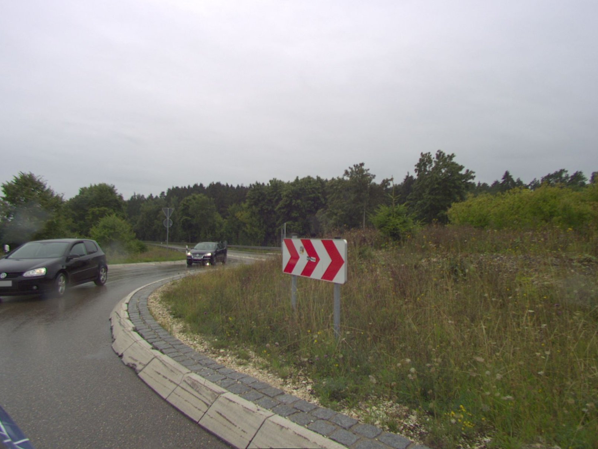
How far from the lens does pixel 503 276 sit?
527 cm

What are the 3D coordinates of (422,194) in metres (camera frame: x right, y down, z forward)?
(14.21, -3.41, 43.61)

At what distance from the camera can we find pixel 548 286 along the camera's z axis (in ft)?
16.6

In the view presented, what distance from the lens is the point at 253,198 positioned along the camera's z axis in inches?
2542

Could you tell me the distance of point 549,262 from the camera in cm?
615

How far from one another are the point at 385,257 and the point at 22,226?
24.1 m

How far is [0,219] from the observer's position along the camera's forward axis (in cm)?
2169

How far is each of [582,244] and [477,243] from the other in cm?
176

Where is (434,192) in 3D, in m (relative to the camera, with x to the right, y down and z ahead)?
(14.80, -3.42, 41.35)

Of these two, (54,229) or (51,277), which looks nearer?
(51,277)

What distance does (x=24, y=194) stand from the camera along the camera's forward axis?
2148 cm

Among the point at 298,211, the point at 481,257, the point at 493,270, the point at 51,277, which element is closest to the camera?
the point at 493,270

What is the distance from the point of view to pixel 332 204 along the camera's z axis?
201 ft

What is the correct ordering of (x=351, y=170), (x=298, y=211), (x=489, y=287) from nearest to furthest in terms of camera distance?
(x=489, y=287) → (x=351, y=170) → (x=298, y=211)

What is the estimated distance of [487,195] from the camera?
13.9m

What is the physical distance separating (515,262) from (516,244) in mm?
1187

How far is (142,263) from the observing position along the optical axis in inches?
867

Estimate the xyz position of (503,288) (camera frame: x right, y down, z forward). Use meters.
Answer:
(2.83, 0.86, 5.27)

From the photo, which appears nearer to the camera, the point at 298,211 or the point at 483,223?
the point at 483,223

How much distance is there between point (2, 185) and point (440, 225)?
24184 millimetres

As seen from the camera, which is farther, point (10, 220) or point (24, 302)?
point (10, 220)

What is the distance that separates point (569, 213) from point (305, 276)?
693cm

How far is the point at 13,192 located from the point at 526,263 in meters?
25.8
